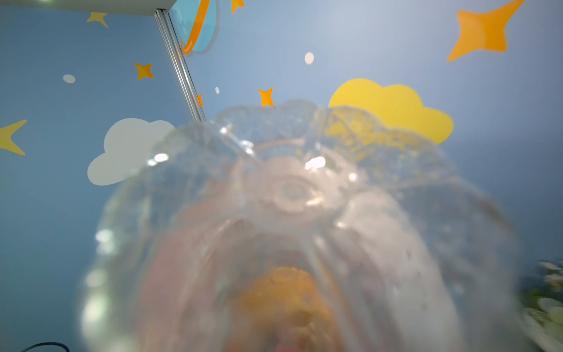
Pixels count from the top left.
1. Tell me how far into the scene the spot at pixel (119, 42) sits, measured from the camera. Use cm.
about 55.9 cm
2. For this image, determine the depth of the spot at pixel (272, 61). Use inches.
about 17.4 in
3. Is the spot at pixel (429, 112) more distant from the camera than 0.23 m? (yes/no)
yes
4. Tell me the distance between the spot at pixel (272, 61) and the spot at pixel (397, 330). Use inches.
about 17.9 in
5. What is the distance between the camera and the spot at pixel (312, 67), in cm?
about 39.5 cm
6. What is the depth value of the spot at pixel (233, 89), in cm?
about 55.7 cm
